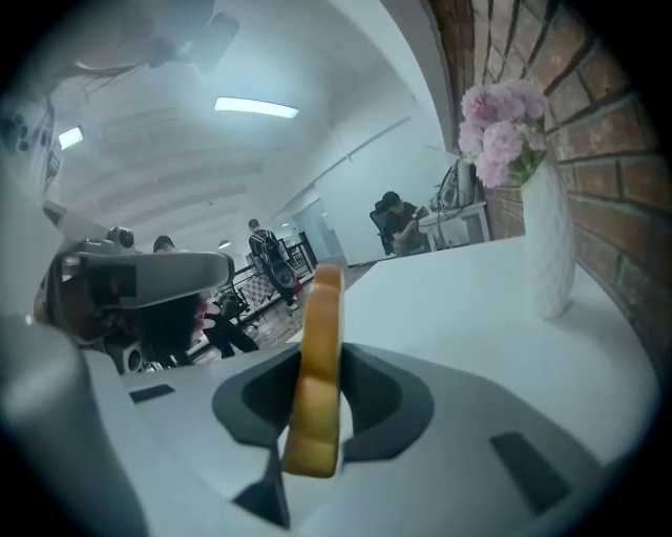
what depth is pixel x=406, y=278 at
=> Its depth is about 43.3 centimetres.
Is pixel x=247, y=300 more distant from the camera than 470 centimetres?
=> no
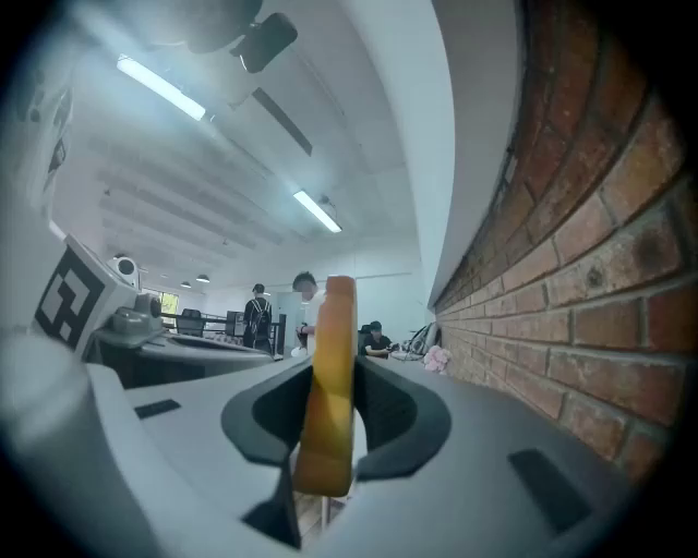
what depth is pixel x=446, y=336 at
=> Its depth is about 144.1 centimetres.
Is pixel x=316, y=169 more distant from the camera than 300 centimetres?
=> no
